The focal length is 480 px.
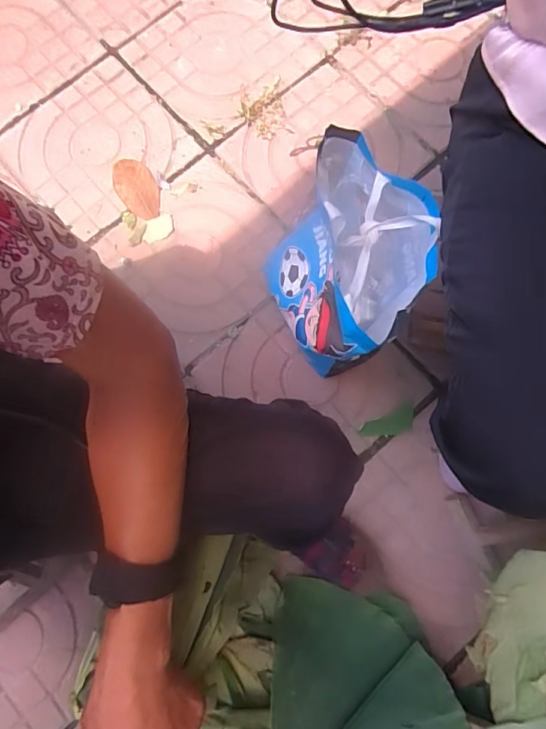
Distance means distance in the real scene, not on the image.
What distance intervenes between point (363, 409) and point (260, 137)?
54.6 centimetres

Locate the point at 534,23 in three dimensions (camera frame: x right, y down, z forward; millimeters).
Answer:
(236, -307, 428)

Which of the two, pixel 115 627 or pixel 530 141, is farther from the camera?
pixel 530 141

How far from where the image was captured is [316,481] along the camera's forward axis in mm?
348

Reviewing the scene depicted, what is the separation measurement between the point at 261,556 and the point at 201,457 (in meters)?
0.23

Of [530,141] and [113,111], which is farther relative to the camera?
[113,111]

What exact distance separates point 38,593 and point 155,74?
93.3cm

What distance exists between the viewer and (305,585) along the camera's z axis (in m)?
0.73

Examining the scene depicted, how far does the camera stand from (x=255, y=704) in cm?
67.5

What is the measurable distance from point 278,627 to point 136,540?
49.5cm

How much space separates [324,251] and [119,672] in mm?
528

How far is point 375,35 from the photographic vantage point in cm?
93.0

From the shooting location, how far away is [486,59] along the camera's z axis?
46.6cm

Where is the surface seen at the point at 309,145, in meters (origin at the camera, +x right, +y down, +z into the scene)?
(0.068, -0.412, 0.893)

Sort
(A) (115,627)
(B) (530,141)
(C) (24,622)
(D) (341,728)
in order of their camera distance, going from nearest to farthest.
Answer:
(A) (115,627), (B) (530,141), (D) (341,728), (C) (24,622)

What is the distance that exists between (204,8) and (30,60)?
35.1cm

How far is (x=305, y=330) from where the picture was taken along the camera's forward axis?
0.67 metres

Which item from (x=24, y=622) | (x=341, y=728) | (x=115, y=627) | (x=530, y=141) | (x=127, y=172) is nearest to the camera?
(x=115, y=627)

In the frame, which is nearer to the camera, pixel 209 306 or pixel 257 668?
pixel 257 668

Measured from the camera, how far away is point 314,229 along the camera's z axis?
2.211 feet

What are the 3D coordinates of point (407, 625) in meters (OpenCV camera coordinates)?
(0.197, 0.381, 0.695)

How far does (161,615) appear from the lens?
32.4cm

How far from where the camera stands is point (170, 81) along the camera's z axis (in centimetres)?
90.8
